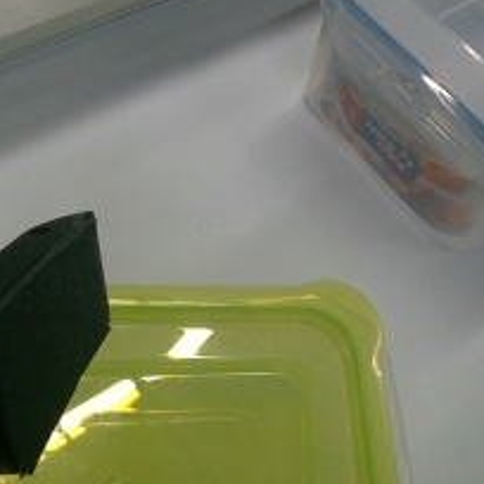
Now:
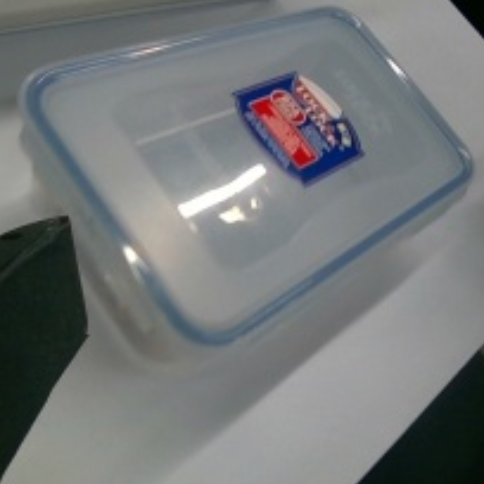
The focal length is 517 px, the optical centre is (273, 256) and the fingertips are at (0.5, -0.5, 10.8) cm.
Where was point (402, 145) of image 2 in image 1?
out of view
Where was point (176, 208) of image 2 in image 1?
out of view
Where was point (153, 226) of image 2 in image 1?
[468, 83]
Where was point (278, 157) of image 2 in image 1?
out of view
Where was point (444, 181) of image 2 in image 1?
out of view
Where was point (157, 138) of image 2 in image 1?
[451, 8]
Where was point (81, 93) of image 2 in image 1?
out of view
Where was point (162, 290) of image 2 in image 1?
out of view
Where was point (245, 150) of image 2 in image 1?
out of view
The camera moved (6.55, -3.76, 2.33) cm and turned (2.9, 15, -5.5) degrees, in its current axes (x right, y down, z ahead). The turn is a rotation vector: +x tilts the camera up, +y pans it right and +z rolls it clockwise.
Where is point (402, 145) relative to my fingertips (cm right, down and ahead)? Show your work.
Match in image 1: out of view, so can't triangulate
Depth by eye ≈ 24.8 cm
Right of the camera = (x - centre x) * depth / focal length = (402 - 273) * 24.8 / 517 = 6.2 cm
Down from the camera = (y - centre y) * depth / focal length = (145 - 256) * 24.8 / 517 = -5.3 cm
Offset = (right, down, depth) - fingertips = (6.2, -5.3, 24.8) - (0.5, -0.5, 10.8) = (5.7, -4.8, 14.0) cm
Is that point where the fingertips would close? no
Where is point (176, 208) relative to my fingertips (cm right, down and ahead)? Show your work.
Match in image 1: out of view, so can't triangulate
Depth by eye ≈ 18.1 cm
Right of the camera = (x - centre x) * depth / focal length = (176 - 273) * 18.1 / 517 = -3.4 cm
Down from the camera = (y - centre y) * depth / focal length = (208 - 256) * 18.1 / 517 = -1.7 cm
Offset = (right, down, depth) - fingertips = (-3.4, -1.7, 18.1) - (0.5, -0.5, 10.8) = (-3.9, -1.2, 7.3) cm
Is that point where the fingertips would close? no
